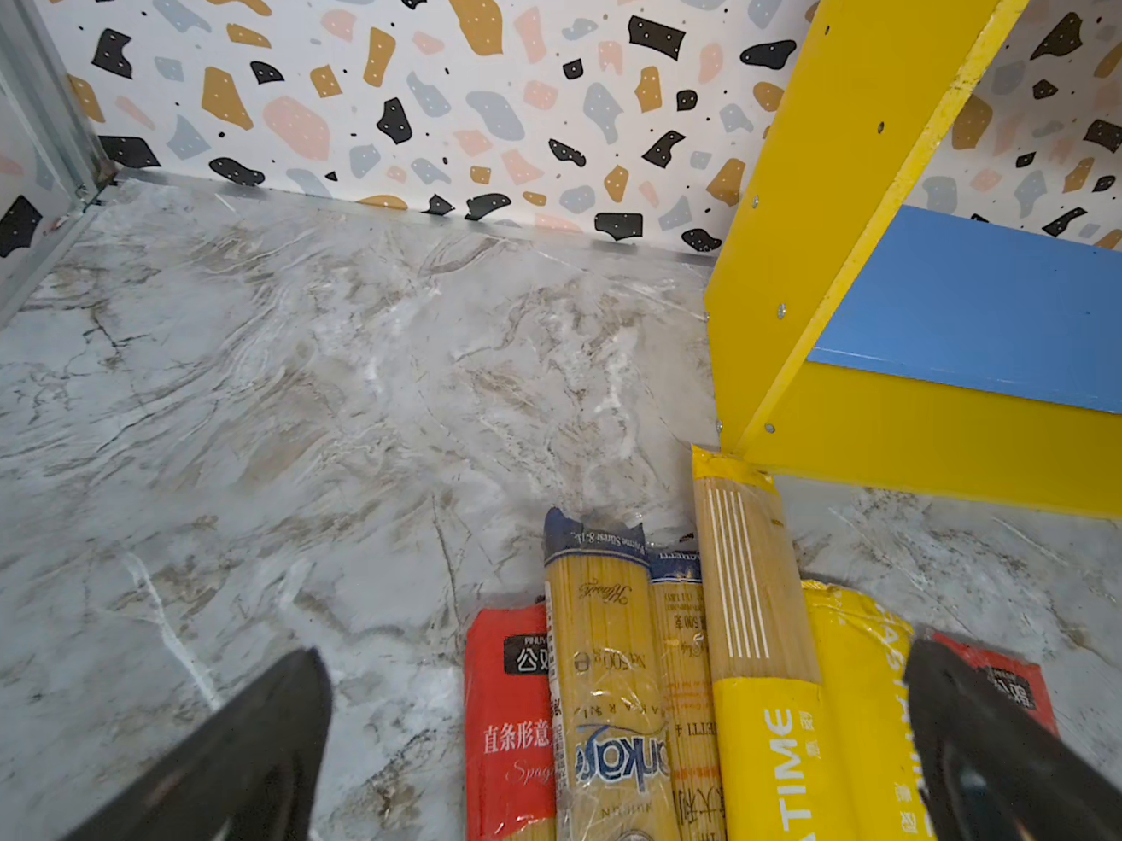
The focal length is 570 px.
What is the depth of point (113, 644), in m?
0.323
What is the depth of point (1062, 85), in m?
0.575
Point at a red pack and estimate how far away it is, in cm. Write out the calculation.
Pixel: (509, 703)
Edge pixels: (465, 725), (551, 723)
Size in pixels = √((551 − 465)² + (725 − 723)²) = 86 px
True size ≈ 4.7 cm
Distance = focal length × true size ÷ size in pixels = 570 × 4.7 ÷ 86 = 31.2 cm
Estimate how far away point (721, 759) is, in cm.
32.2
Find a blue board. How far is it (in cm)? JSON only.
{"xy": [987, 307], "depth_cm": 45.6}
